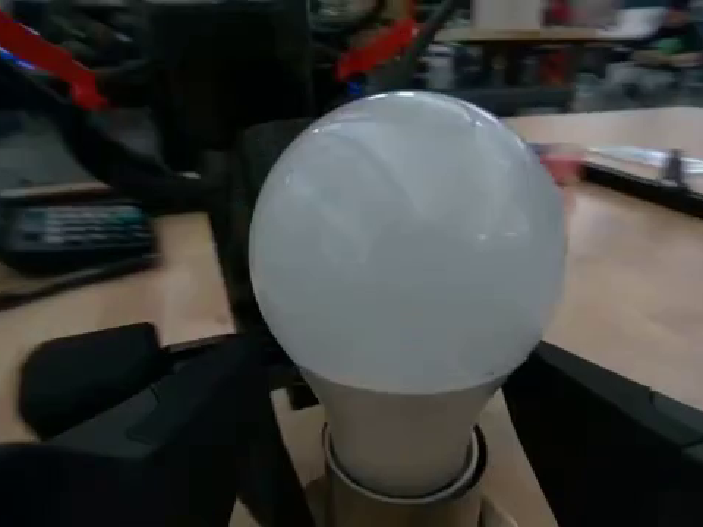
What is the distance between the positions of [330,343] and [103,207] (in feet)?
1.519

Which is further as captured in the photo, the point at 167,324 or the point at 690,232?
the point at 690,232

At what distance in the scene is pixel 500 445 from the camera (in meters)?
0.219

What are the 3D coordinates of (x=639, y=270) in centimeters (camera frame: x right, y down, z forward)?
(22.5, 0.5, 38.1)

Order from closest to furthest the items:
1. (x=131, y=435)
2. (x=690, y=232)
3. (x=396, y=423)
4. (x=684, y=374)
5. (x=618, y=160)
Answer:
1. (x=131, y=435)
2. (x=396, y=423)
3. (x=684, y=374)
4. (x=690, y=232)
5. (x=618, y=160)

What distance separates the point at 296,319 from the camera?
0.077 m

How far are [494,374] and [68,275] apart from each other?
376mm

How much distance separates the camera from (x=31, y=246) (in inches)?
14.19

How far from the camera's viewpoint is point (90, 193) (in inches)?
20.64

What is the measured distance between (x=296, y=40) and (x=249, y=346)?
123mm

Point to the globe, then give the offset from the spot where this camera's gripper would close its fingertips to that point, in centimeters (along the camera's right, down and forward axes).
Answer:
(404, 240), offset (0.2, -2.2, -3.8)

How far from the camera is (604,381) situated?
79mm

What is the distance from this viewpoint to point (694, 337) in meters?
0.296

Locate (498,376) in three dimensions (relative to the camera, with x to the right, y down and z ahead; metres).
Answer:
(0.024, 0.018, 0.078)

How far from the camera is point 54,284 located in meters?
0.350

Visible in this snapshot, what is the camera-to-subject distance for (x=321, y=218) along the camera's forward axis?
2.92 inches

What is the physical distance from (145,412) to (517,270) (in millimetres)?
58

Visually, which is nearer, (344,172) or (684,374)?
(344,172)
